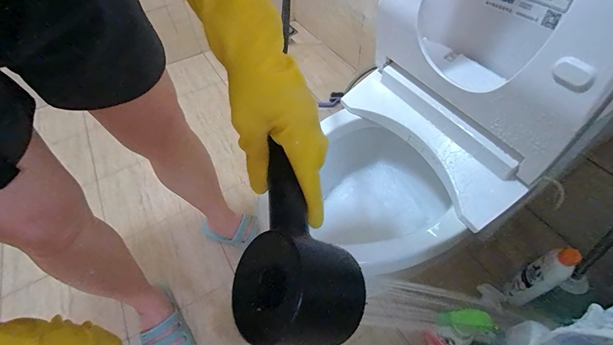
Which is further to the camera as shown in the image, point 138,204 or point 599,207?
point 138,204

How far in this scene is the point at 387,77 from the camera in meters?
0.659

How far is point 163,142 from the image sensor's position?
61.3 cm

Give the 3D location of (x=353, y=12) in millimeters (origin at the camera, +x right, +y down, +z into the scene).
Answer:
(193, -664, 1291)

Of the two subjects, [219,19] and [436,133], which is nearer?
[219,19]

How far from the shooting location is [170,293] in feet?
2.820

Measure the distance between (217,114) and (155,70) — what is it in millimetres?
833

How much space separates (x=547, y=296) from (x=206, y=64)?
157.8 centimetres

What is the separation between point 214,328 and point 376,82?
2.350 ft

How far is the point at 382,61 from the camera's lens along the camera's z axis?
0.658 metres

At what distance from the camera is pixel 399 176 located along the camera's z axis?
751 mm

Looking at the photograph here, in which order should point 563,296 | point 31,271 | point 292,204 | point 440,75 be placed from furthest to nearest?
point 31,271 > point 563,296 > point 440,75 > point 292,204

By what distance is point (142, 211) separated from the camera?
3.425 feet

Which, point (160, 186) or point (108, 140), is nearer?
point (160, 186)

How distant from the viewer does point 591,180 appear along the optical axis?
77.1 cm

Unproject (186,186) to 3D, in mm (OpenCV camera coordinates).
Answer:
(-298, 35, 773)

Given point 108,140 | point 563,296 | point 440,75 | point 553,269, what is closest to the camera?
point 440,75

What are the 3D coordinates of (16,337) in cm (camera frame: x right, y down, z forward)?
(-27.5, 15.7, 29.5)

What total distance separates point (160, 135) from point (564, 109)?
24.86 inches

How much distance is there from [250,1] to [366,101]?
442mm

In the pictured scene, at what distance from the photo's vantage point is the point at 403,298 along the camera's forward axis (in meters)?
0.654

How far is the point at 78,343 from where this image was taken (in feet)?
1.112

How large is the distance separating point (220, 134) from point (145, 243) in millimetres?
482
